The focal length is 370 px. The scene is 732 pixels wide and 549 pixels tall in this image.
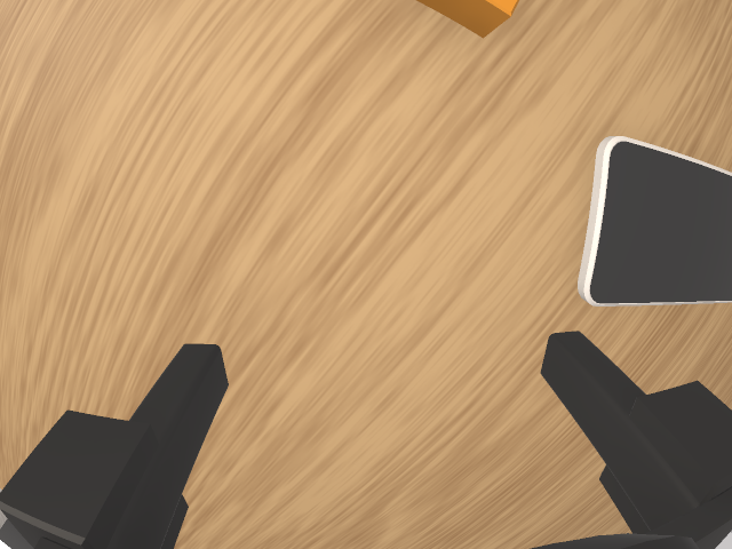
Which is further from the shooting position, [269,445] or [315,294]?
[269,445]

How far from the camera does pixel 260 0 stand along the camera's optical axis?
0.328 feet

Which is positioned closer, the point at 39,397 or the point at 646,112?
the point at 646,112

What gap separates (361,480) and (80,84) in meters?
0.22

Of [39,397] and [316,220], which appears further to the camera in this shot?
[39,397]

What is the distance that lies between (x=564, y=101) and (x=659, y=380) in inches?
6.34

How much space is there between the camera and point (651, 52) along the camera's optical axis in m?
0.11

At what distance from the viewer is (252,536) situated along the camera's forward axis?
0.18 m

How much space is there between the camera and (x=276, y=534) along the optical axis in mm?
180

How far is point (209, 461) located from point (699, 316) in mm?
273

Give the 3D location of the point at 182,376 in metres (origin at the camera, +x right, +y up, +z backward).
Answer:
(-0.045, -0.025, -0.082)

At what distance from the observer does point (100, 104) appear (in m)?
0.11

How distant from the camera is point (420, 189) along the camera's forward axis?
12.4 cm

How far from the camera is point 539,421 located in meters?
0.16

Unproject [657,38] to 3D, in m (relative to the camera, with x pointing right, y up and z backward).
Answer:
(0.127, 0.103, -0.105)

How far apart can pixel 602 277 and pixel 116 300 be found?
19.8cm

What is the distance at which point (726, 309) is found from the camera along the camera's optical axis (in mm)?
150
